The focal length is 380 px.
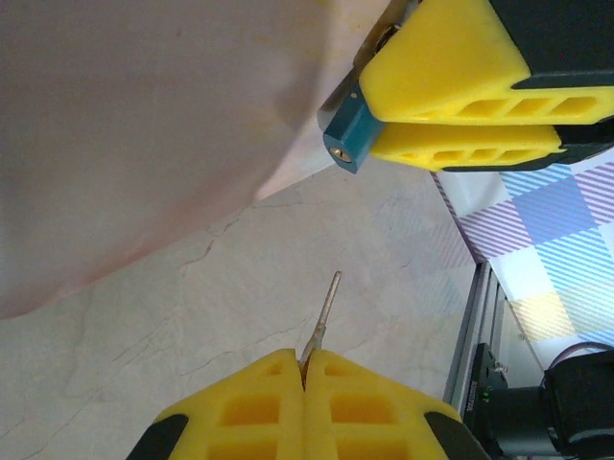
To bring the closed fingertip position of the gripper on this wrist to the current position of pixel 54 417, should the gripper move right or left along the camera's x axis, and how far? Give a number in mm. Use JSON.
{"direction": "left", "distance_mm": 89}

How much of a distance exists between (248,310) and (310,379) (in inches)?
5.79

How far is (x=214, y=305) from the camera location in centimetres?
20.1

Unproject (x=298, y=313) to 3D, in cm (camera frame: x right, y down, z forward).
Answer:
(-0.2, 5.4, 24.8)

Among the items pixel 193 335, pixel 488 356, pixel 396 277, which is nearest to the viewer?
pixel 193 335

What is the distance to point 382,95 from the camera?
0.10m

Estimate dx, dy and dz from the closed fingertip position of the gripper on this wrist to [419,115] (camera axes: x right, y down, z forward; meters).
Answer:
(0.032, -0.067, 0.011)

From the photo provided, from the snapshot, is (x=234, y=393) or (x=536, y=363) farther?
(x=536, y=363)

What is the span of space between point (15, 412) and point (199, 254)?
0.332 ft

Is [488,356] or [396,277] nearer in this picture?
[396,277]

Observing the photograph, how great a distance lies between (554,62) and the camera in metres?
0.09

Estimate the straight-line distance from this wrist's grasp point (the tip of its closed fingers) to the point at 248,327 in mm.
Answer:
126

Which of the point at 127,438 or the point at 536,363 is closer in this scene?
the point at 127,438

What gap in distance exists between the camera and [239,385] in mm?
74

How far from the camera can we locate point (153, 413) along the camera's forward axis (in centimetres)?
15.9

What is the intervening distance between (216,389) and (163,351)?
0.371 ft

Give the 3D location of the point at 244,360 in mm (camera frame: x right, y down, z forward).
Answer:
(-31, 70, 203)

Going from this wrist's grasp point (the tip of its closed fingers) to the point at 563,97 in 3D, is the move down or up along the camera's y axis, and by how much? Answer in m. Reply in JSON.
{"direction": "up", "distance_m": 0.069}

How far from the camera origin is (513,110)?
10.2 cm

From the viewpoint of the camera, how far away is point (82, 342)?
148 mm

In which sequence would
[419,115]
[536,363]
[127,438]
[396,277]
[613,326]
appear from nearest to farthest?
1. [419,115]
2. [127,438]
3. [396,277]
4. [613,326]
5. [536,363]

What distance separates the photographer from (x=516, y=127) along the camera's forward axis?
11.7cm

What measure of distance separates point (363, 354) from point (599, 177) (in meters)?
0.49

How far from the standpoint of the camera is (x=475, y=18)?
0.09m

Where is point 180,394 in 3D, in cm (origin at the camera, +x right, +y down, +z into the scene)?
(-5.5, 7.5, 17.1)

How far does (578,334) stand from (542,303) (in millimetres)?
77

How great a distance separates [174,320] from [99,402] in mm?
46
